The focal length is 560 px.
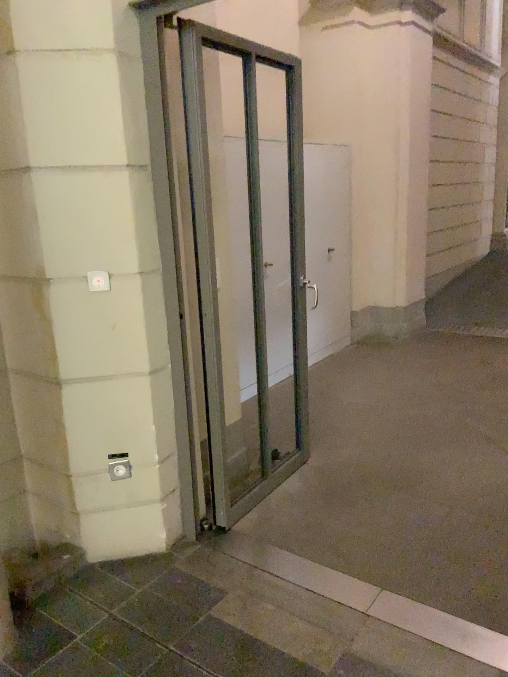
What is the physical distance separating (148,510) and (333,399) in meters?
2.01

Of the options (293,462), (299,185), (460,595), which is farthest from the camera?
(293,462)

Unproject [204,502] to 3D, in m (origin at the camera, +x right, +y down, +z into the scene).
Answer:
(-0.23, 0.75, 2.54)

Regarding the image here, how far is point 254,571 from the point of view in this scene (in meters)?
2.31

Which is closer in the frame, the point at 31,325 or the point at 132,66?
the point at 132,66

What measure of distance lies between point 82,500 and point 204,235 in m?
1.20

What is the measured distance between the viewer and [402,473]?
303cm

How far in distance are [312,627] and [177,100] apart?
1.98 meters

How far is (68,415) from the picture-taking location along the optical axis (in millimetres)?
2246

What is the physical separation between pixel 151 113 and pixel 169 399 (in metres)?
1.13

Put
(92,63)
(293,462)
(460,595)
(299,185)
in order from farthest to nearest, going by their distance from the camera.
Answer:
1. (293,462)
2. (299,185)
3. (460,595)
4. (92,63)

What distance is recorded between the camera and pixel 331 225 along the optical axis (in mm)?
4938

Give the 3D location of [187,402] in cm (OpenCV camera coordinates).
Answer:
(-29, 28, 245)

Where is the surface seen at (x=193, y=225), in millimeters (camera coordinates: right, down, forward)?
(-246, -444, 2244)

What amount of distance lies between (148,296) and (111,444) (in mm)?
629

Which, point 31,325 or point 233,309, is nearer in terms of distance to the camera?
point 31,325

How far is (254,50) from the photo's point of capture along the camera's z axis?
8.08 ft

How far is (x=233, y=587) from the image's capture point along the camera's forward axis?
2.21 metres

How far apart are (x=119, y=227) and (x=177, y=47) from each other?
704mm

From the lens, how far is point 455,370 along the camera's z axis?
461 cm

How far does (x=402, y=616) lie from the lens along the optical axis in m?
2.03

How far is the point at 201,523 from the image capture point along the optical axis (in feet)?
8.36

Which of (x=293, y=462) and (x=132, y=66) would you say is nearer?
(x=132, y=66)
